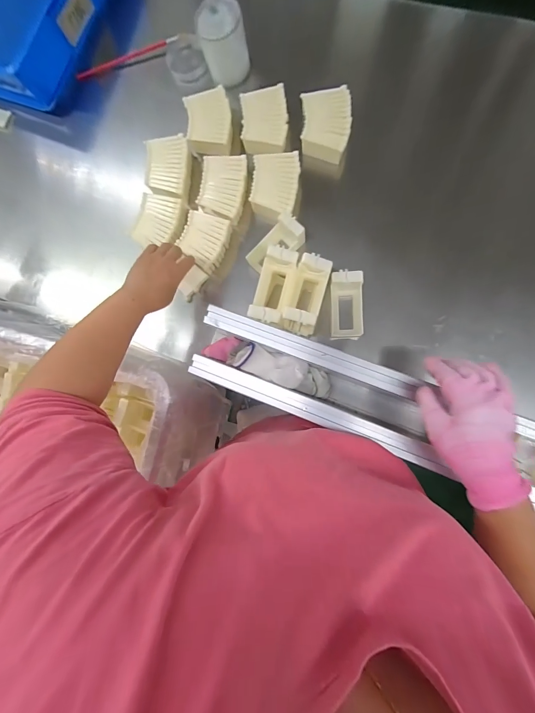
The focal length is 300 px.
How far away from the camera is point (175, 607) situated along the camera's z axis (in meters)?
0.16

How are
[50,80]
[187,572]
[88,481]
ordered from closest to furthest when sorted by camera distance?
[187,572] < [88,481] < [50,80]

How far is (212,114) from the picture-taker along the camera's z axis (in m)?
0.56

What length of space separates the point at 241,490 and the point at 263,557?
0.180ft

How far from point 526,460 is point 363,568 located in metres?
0.30

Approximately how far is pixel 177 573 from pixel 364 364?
32.2cm

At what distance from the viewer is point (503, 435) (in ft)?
0.98

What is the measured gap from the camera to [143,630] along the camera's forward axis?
0.470ft

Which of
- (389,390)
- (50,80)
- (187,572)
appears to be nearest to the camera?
(187,572)

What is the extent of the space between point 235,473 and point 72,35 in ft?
3.02

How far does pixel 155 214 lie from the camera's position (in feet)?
1.85

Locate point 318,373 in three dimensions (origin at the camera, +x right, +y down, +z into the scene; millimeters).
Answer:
(79, 26, 467)

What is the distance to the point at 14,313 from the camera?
542 millimetres

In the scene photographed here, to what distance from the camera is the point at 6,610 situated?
14.2cm

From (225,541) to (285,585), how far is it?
45 millimetres

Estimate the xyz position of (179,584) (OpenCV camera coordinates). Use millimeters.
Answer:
(-48, 124, 165)

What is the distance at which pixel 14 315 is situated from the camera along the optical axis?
542 millimetres

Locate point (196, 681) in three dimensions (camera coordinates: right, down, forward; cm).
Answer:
(-3.3, 15.0, 14.0)

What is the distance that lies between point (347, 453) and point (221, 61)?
0.72 m

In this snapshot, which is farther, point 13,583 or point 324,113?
point 324,113

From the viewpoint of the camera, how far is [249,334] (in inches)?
16.71

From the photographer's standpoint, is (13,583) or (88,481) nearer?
(13,583)

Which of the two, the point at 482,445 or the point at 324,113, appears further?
the point at 324,113
